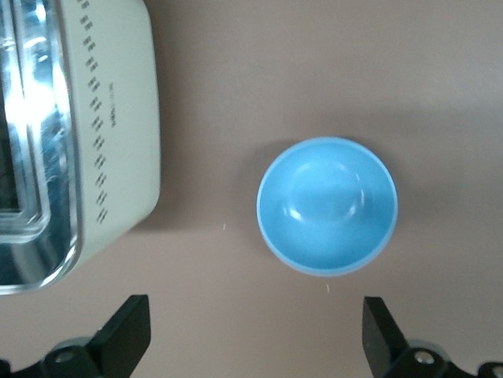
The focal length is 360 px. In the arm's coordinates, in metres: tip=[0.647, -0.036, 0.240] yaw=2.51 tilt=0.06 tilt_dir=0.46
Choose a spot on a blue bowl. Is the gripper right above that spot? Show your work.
Blue bowl: at (326, 197)
Spot straight below the gripper: (274, 212)
Gap right in the image ≈ 0.055 m
Gap up in the image ≈ 0.013 m
Image right, in the arm's axes = (cos(yaw), sin(yaw)) = (cos(2.51), sin(2.51)) = (-0.807, 0.590)
Image up, in the arm's axes = (-sin(yaw), cos(yaw)) = (-0.590, -0.807)
Move = gap right · image right + gap up · image up = 0.055 · (-0.807, 0.590) + 0.013 · (-0.590, -0.807) = (-0.052, 0.022) m
Goal = tip + move = (0.647, -0.036) + (-0.052, 0.022) = (0.595, -0.014) m
Distance to move = √((-0.052)² + 0.022²) = 0.056 m
Lined up (within 0.02 m)? 0.056 ≥ 0.02, so no
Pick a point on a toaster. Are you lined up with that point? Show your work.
Toaster: at (68, 116)
Spot straight below the gripper: (274, 212)
Gap right in the image ≈ -0.118 m
Gap up in the image ≈ 0.095 m
Image right, in the arm's axes = (cos(yaw), sin(yaw)) = (cos(2.51), sin(2.51)) = (-0.807, 0.590)
Image up, in the arm's axes = (-sin(yaw), cos(yaw)) = (-0.590, -0.807)
Move = gap right · image right + gap up · image up = -0.118 · (-0.807, 0.590) + 0.095 · (-0.590, -0.807) = (0.039, -0.146) m
Goal = tip + move = (0.647, -0.036) + (0.039, -0.146) = (0.686, -0.182) m
Distance to move = √(0.039² + (-0.146)²) = 0.151 m
Lined up (within 0.02 m)? 0.151 ≥ 0.02, so no
